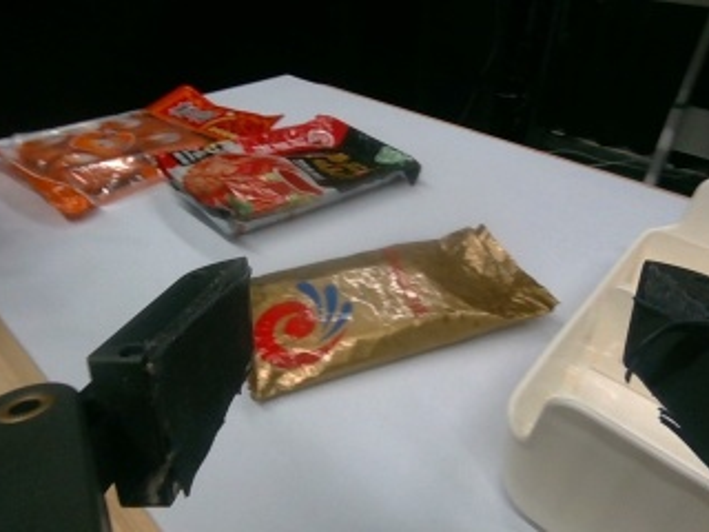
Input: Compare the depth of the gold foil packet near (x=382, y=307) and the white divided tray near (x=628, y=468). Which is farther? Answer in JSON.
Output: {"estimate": "gold foil packet"}
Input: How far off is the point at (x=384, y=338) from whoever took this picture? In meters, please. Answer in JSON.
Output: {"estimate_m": 0.274}
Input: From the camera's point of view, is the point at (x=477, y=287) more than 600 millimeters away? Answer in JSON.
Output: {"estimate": false}
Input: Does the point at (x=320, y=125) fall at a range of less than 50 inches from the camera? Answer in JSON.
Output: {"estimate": true}
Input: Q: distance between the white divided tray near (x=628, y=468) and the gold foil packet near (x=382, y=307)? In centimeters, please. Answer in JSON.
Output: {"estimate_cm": 16.3}
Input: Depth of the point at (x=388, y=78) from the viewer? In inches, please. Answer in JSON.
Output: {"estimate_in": 64.9}
